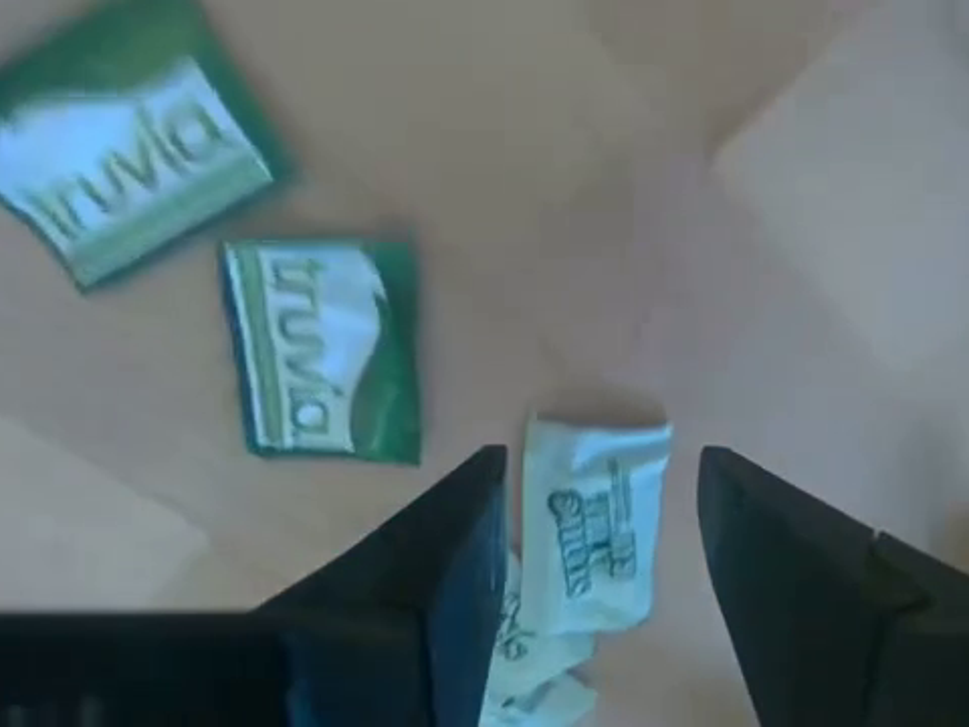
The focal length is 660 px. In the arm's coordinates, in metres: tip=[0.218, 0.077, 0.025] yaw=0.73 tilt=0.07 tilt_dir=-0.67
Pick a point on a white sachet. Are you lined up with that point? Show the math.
White sachet: pixel (592, 467)
Spot straight below the gripper: (579, 370)
Gap right in the image ≈ 0.003 m
Gap up in the image ≈ -0.025 m
Image right, in the arm's axes = (cos(yaw), sin(yaw)) = (cos(0.73), sin(0.73)) = (0.745, 0.667)
Image up, in the arm's axes = (-sin(yaw), cos(yaw)) = (-0.667, 0.745)
Move = gap right × image right + gap up × image up = 0.003 × (0.745, 0.667) + (-0.025) × (-0.667, 0.745) = (0.019, -0.017) m
Target = tip + move = (0.218, 0.077) + (0.019, -0.017) = (0.237, 0.060) m
Distance to move = √(0.019² + (-0.017)²) = 0.025 m
Lined up (within 0.02 m)? 0.025 ≥ 0.02, so no
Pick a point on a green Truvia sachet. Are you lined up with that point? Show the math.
Green Truvia sachet: pixel (108, 132)
Spot straight below the gripper: (579, 370)
Gap right in the image ≈ -0.087 m
Gap up in the image ≈ 0.051 m
Image right, in the arm's axes = (cos(yaw), sin(yaw)) = (cos(0.73), sin(0.73)) = (0.745, 0.667)
Image up, in the arm's axes = (-sin(yaw), cos(yaw)) = (-0.667, 0.745)
Move = gap right × image right + gap up × image up = -0.087 × (0.745, 0.667) + 0.051 × (-0.667, 0.745) = (-0.099, -0.020) m
Target = tip + move = (0.218, 0.077) + (-0.099, -0.020) = (0.119, 0.057) m
Distance to move = √((-0.099)² + (-0.020)²) = 0.101 m
Lined up (within 0.02 m)? 0.101 ≥ 0.02, so no
